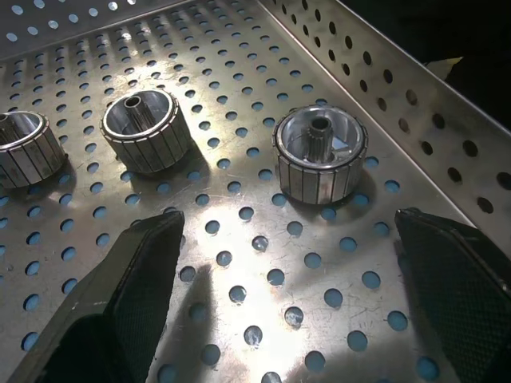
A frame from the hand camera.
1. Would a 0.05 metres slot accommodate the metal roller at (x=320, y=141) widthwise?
Yes
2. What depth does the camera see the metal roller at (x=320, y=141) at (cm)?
11.8 centimetres
